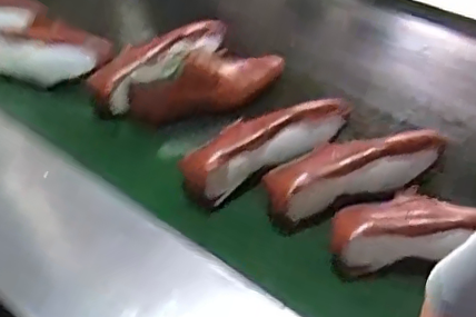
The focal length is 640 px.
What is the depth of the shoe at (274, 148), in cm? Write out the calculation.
Edge pixels: (183, 189), (339, 98)
Real span across the view ≈ 27.9 cm
Span in pixels = √((339 − 183)² + (189 − 98)²) = 181 px
Distance from the camera = focal length × real span ÷ span in pixels = 640 × 27.9 ÷ 181 = 98.7 cm
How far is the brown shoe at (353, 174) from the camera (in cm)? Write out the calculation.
Edge pixels: (269, 202), (446, 138)
Real span across the view ≈ 28.3 cm
Span in pixels = √((446 − 269)² + (202 − 138)²) = 188 px
Distance from the camera = focal length × real span ÷ span in pixels = 640 × 28.3 ÷ 188 = 96.3 cm
